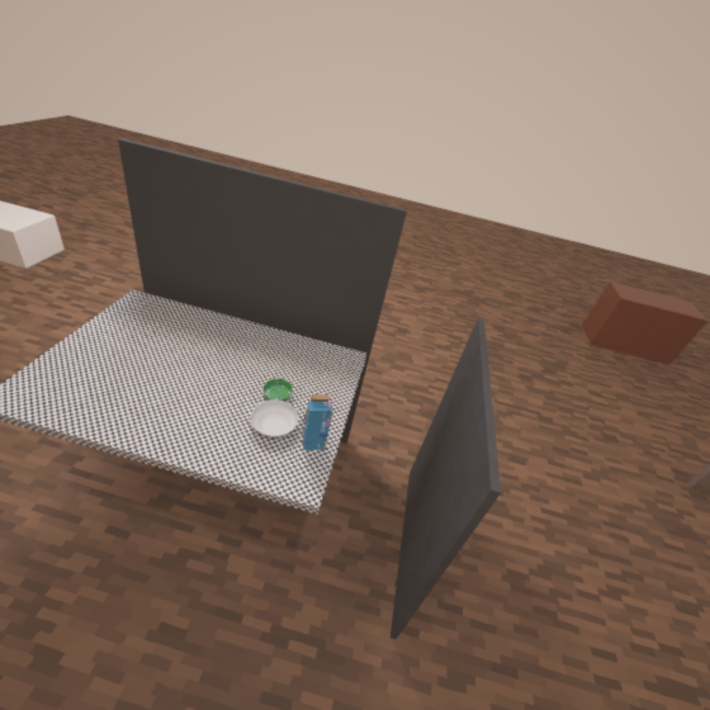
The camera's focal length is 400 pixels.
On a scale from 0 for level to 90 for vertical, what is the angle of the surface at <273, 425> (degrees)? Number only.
1
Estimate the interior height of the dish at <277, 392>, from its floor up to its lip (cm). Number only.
2.0
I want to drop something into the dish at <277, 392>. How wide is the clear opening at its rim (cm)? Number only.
8.6
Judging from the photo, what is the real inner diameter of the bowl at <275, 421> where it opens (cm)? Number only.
12.8
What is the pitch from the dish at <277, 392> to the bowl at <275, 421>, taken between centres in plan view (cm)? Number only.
12.3
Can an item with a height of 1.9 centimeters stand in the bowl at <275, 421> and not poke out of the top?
yep
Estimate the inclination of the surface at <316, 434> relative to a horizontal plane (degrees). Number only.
90
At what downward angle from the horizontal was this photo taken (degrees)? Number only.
38
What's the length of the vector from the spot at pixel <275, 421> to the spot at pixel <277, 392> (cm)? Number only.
11.5
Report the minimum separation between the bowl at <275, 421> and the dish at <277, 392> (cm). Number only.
1.5
